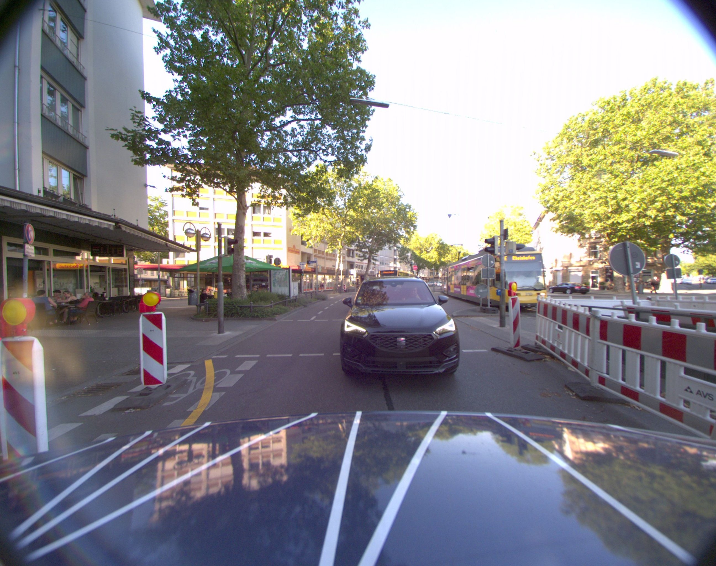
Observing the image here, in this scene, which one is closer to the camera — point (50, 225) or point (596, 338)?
point (596, 338)

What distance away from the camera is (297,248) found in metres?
35.3

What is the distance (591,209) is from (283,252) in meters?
35.6

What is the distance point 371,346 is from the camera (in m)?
3.26

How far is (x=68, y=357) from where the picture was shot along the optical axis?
5710mm

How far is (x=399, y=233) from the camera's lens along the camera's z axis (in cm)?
4419

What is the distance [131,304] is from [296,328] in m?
11.3

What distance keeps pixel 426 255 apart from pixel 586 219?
146ft

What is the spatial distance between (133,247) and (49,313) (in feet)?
22.8

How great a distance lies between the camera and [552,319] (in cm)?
453

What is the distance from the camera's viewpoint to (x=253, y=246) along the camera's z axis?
31.0 m

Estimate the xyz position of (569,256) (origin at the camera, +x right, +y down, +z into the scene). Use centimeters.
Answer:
(3429, -471, 4106)

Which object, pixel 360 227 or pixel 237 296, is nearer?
pixel 237 296

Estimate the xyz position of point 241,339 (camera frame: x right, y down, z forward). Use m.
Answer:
(-3.54, 1.59, 7.53)

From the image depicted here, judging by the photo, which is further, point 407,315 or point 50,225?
point 50,225

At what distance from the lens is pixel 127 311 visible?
12597 millimetres

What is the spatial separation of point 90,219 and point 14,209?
1.59 meters

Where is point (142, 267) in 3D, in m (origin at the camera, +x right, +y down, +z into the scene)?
(-21.95, -1.90, 25.50)

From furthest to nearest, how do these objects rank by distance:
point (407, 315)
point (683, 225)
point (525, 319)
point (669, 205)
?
point (683, 225), point (669, 205), point (525, 319), point (407, 315)

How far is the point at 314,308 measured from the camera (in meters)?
15.4

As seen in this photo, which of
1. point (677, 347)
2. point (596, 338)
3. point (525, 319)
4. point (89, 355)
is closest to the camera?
point (677, 347)

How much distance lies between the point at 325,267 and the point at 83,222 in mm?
38256

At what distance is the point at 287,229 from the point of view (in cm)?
3262
